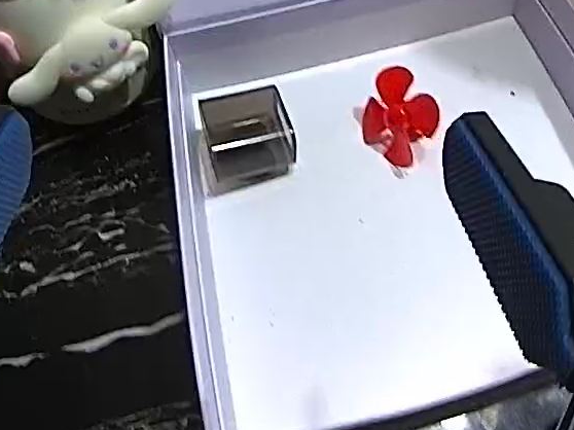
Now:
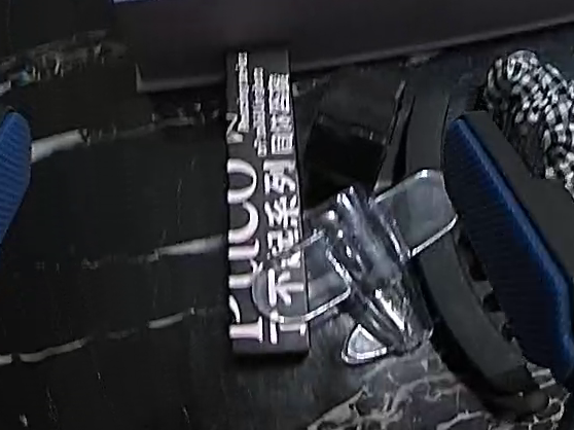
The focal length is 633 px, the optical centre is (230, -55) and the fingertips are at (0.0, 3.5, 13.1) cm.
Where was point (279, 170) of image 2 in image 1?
out of view
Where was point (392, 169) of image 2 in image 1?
out of view
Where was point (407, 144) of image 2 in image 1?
out of view
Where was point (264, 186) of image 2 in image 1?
out of view
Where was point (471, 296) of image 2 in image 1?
out of view
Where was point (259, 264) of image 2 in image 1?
out of view
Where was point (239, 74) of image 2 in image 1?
out of view
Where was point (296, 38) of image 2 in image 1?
[380, 428]
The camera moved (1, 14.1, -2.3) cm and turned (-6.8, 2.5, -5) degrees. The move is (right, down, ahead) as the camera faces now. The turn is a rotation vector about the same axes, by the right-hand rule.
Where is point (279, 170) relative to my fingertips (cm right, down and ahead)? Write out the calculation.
Match in image 1: out of view, so can't triangulate
Depth by eye ≈ 20.9 cm
Right of the camera ≈ 1.7 cm
Down from the camera ≈ 7.8 cm
Offset = (right, down, depth) − fingertips = (1.7, 7.8, 20.9) − (0.0, 3.5, 13.1) = (1.7, 4.3, 7.8) cm
Would the fingertips close on that exact spot? no
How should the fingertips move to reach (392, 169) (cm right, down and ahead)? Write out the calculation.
Match in image 1: out of view, so can't triangulate
Depth by eye ≈ 21.8 cm
Right of the camera ≈ 6.0 cm
Down from the camera ≈ 8.3 cm
Offset = (right, down, depth) − fingertips = (6.0, 8.3, 21.8) − (0.0, 3.5, 13.1) = (6.0, 4.8, 8.7) cm
Would the fingertips close on that exact spot? no
